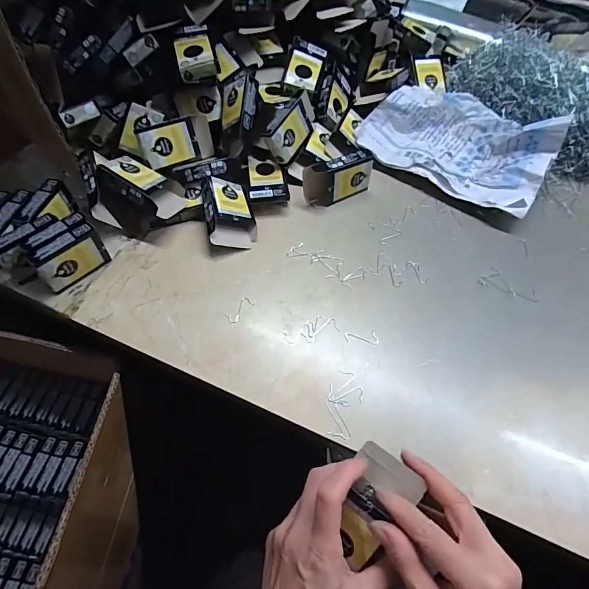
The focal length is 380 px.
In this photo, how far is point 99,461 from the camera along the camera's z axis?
404 millimetres

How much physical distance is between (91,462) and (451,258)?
46.8 centimetres

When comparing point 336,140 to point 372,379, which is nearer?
point 372,379

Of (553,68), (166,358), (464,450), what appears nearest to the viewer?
(464,450)

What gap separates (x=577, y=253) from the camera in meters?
0.492

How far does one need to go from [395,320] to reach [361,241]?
0.397 feet

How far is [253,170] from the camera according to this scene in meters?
0.536

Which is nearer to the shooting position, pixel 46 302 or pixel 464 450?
pixel 464 450

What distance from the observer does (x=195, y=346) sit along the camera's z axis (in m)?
0.409

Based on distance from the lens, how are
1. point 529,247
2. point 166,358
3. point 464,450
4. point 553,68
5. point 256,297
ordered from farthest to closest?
1. point 553,68
2. point 529,247
3. point 256,297
4. point 166,358
5. point 464,450

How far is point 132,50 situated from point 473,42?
1.950ft

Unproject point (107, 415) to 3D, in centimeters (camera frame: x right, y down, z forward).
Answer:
(-20.1, 13.0, 41.1)

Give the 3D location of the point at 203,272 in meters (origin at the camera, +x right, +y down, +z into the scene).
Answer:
(-0.110, -0.026, 0.461)

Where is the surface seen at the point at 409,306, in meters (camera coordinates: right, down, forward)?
(0.133, 0.014, 0.443)

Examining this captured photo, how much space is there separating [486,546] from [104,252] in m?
0.458

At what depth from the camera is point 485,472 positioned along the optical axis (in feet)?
1.133

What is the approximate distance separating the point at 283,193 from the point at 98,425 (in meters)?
0.352

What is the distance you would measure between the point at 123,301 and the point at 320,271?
0.231m

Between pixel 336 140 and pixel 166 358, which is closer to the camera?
pixel 166 358

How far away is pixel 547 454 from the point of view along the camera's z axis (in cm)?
35.8

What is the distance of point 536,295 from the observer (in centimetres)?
45.3

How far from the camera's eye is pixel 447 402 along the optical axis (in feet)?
1.251

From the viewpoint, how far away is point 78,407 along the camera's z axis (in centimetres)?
53.2
